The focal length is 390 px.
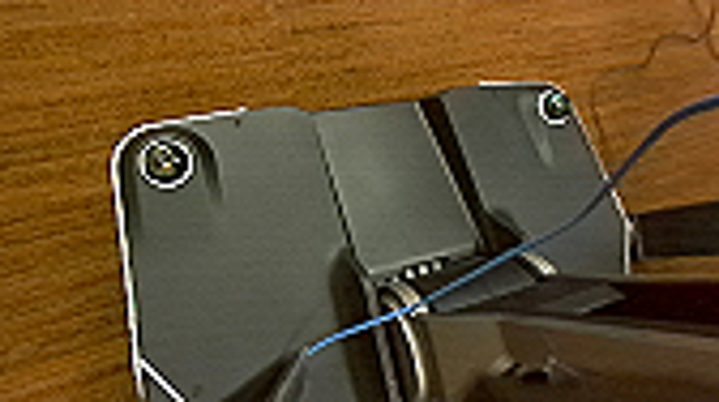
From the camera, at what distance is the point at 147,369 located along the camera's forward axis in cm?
36.8

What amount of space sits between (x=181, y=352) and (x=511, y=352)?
1.002 feet

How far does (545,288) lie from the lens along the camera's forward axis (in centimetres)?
32.4

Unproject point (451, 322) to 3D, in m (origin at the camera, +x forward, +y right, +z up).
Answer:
(0.313, 0.074, -0.098)

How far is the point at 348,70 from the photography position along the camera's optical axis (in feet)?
2.71

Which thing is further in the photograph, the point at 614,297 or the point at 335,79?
the point at 335,79

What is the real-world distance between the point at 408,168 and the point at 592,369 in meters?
0.35

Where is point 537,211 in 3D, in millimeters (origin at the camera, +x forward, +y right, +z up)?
(541, 248, -15)

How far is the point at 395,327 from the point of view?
35.5 centimetres

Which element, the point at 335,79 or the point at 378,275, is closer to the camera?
the point at 378,275

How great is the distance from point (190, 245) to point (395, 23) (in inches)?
27.66

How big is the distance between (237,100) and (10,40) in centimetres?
39.9

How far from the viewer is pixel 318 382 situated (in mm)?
377

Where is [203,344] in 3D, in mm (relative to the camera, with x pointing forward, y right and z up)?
(388, -156, -144)

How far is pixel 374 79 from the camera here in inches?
32.79

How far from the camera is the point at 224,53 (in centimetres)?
77.2

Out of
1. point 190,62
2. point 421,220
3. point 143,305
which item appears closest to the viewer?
point 143,305

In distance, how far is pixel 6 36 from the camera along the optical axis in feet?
2.17

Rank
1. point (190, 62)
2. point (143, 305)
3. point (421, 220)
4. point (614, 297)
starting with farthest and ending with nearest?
point (190, 62), point (421, 220), point (143, 305), point (614, 297)

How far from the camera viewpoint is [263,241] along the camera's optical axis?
0.43m

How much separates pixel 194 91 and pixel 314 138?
0.36m

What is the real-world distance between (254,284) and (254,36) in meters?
0.57

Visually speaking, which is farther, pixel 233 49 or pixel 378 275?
pixel 233 49
